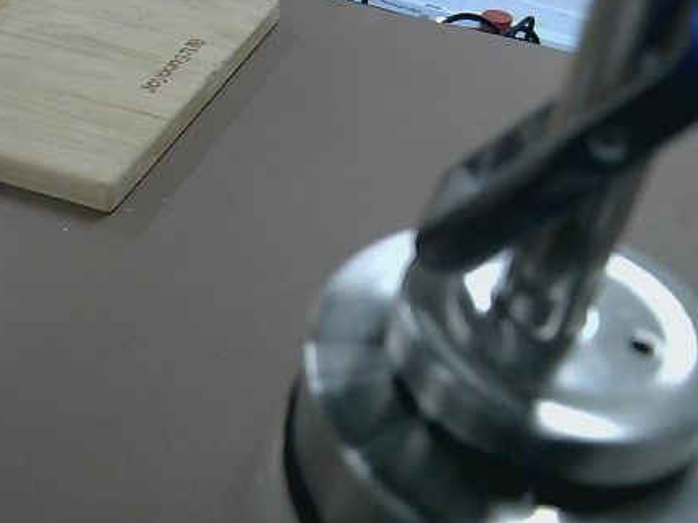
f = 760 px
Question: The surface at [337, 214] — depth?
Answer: Approximately 369 mm

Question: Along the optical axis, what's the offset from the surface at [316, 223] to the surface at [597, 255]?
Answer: Approximately -228 mm

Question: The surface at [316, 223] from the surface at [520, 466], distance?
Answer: Approximately 237 mm

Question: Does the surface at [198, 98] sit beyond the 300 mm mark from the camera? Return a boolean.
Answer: True

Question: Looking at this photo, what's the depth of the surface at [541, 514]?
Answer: Approximately 136 mm

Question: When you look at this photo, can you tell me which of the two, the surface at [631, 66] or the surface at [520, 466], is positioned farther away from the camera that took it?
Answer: The surface at [520, 466]

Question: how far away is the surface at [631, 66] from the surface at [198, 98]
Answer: Approximately 331 mm

